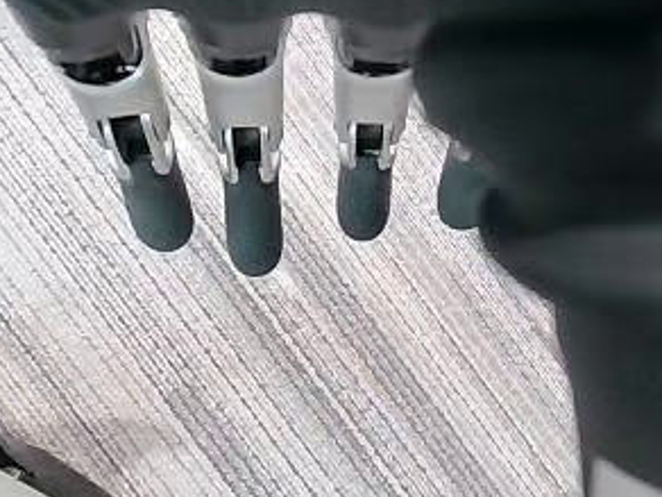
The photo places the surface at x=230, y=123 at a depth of 6.1 inches.
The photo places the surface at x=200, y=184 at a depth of 19.6 inches.
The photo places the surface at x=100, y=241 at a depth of 18.2 inches.
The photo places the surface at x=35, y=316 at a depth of 17.0 inches.
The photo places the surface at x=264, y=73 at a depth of 5.8 inches.
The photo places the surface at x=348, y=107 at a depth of 5.8 inches.
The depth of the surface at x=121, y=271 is 18.1 inches.
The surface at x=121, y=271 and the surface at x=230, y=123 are 13.0 inches apart.
